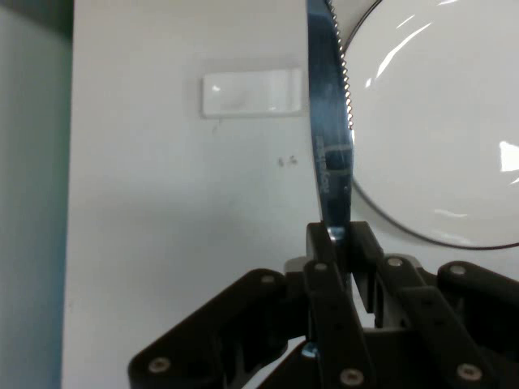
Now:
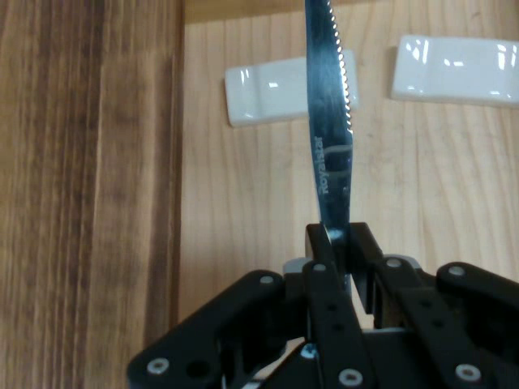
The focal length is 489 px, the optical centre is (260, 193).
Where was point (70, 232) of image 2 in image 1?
out of view
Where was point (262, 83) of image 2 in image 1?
out of view
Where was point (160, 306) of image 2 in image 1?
out of view
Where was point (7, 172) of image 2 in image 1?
out of view
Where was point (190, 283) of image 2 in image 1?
out of view
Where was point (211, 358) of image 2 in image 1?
on the gripper
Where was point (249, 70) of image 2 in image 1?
out of view
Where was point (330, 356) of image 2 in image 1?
on the gripper
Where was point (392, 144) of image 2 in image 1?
out of view
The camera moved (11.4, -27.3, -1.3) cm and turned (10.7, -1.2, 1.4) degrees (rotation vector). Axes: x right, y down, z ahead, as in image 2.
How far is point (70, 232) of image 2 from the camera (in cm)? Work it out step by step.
In image 1: out of view, so can't triangulate
Depth by eye ≈ 29.1 cm
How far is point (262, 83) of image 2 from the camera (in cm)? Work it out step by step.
In image 1: out of view, so can't triangulate
Depth by eye ≈ 37.7 cm
